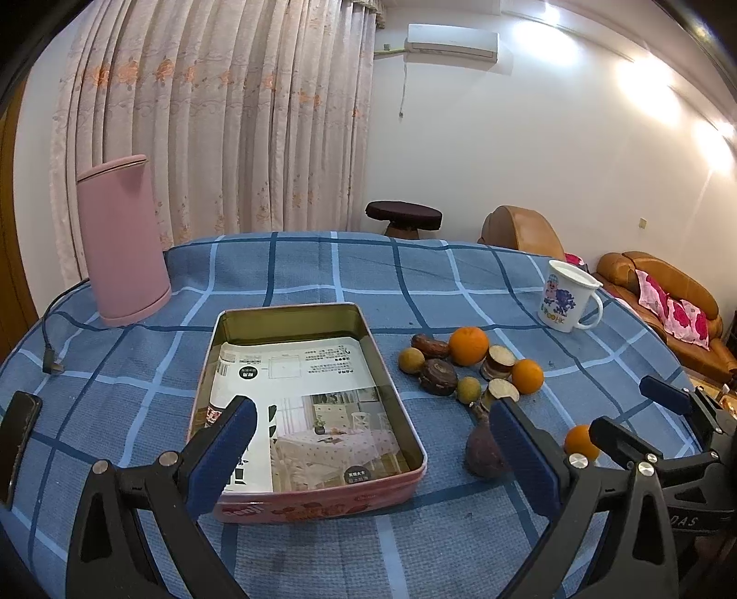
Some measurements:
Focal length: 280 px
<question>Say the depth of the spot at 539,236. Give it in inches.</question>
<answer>49.5 in</answer>
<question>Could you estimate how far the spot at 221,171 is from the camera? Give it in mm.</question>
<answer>1004 mm</answer>
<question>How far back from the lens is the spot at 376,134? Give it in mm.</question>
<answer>2216 mm</answer>
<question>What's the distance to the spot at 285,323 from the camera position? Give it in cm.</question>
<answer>30.1 cm</answer>
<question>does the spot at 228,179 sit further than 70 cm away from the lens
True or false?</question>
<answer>true</answer>
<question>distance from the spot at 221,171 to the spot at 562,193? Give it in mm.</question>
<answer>2590 mm</answer>
